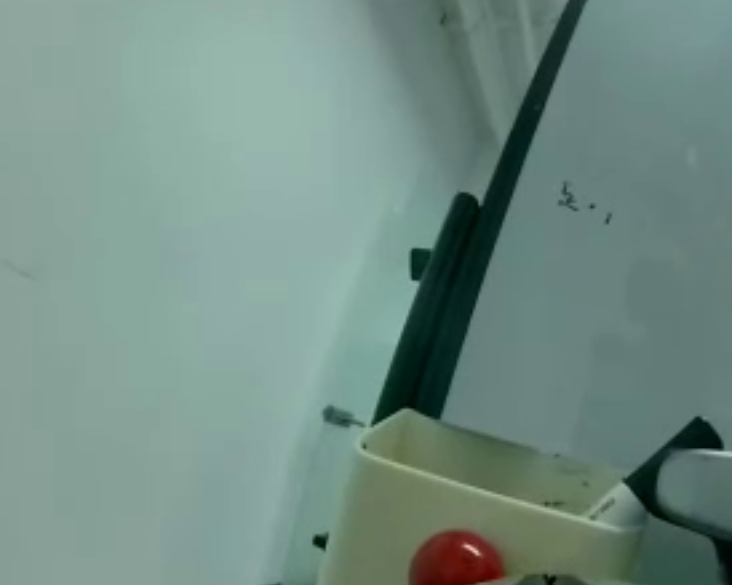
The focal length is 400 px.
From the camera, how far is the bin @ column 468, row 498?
12.4 cm
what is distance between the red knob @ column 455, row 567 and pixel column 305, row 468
218.8 cm
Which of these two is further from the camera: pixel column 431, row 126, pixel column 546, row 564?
pixel column 431, row 126
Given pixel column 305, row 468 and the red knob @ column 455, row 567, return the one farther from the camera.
pixel column 305, row 468
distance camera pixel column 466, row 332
26.7 cm
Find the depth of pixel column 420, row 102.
247.9 cm
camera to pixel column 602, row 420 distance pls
20.5 cm
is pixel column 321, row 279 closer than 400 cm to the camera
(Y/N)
Y
